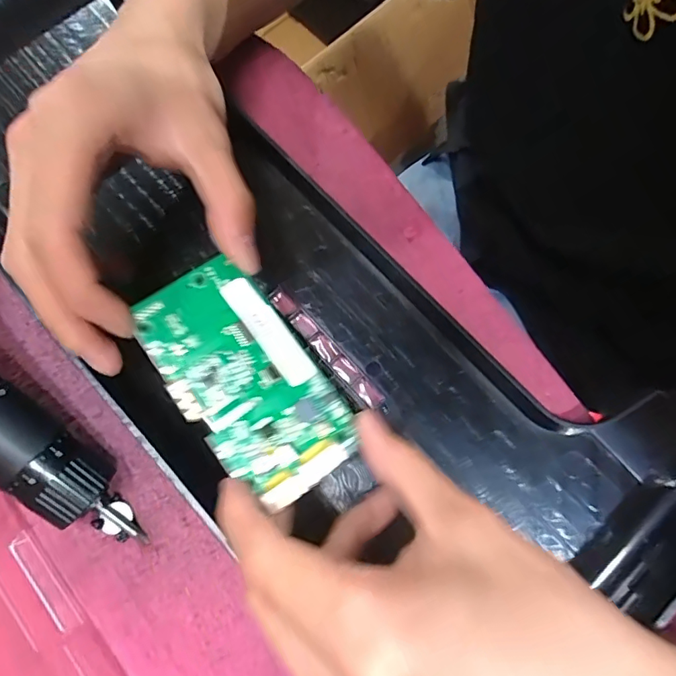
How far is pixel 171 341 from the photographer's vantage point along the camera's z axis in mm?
189

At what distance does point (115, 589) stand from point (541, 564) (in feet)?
0.617

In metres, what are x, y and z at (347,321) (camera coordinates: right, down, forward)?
(0.005, -0.008, 0.250)

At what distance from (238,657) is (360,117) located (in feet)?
2.226

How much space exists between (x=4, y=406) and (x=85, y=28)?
0.233m

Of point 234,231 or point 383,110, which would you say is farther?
point 383,110

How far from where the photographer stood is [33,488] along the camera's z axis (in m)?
0.202

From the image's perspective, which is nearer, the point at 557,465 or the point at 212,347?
the point at 212,347

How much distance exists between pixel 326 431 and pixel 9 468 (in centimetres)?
13.1

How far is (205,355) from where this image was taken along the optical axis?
18.9 centimetres

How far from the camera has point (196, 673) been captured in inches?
8.52

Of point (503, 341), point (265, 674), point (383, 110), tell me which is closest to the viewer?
point (265, 674)

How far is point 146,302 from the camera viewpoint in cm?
19.1

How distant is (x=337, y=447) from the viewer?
0.184 m

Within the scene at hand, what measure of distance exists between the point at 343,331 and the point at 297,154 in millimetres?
104

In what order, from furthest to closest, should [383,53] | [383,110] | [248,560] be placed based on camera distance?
[383,110] → [383,53] → [248,560]

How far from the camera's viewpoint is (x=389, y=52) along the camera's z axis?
2.169 ft

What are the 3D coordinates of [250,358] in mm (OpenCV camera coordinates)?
(-34, 8, 192)

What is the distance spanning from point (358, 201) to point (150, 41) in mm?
123

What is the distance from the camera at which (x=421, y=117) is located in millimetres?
782

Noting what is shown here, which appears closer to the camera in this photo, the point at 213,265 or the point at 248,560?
the point at 248,560

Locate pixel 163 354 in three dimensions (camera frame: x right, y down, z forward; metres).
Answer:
(-0.067, 0.006, 0.188)

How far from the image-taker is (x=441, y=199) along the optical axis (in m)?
0.468
